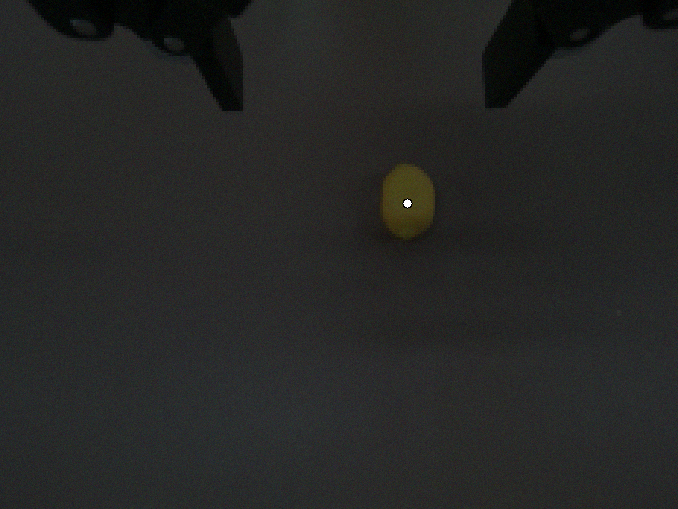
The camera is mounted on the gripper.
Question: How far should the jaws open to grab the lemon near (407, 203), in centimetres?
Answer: 6.1cm

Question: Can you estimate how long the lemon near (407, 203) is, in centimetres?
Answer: 8.7cm

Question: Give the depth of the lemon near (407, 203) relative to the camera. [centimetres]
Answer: 45.0cm

